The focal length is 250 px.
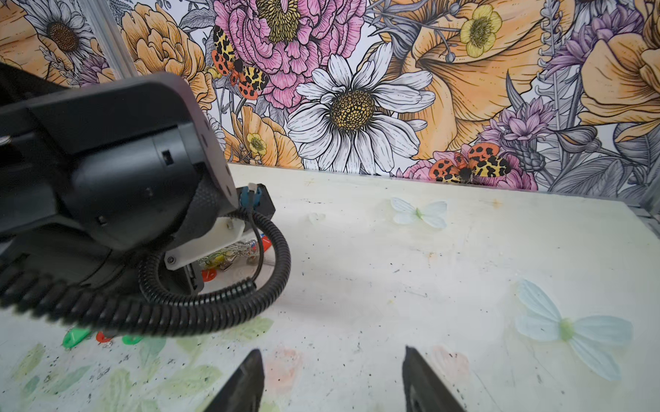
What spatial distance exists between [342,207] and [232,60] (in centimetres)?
42.9

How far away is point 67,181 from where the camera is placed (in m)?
0.100

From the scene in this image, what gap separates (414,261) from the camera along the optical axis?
36.0 centimetres

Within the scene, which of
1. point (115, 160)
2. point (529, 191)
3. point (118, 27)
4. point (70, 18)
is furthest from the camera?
point (118, 27)

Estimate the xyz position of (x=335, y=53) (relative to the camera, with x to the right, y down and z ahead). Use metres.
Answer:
(0.010, -0.288, 0.520)

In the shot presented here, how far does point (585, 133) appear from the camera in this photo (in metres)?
0.441

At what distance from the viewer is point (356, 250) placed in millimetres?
388

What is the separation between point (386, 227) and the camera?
1.406 feet

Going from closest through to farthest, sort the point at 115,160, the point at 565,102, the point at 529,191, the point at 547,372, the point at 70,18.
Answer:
the point at 115,160, the point at 547,372, the point at 565,102, the point at 529,191, the point at 70,18

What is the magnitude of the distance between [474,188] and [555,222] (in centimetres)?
13.9

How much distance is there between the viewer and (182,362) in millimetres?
268

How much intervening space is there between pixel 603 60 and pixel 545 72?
0.070 meters

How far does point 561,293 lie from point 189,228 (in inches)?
15.97

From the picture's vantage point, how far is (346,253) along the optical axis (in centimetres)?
38.5

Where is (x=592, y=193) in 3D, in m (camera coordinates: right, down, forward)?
(0.512, -0.022, 0.481)

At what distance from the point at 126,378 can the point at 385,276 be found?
1.043 feet

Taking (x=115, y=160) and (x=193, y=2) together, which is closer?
(x=115, y=160)

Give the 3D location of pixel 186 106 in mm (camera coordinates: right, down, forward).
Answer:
(-60, -39, 108)

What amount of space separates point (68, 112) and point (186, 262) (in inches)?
4.93

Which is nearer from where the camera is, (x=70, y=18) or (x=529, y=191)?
(x=529, y=191)

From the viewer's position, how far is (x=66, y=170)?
0.101m

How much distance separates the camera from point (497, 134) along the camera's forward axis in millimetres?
488
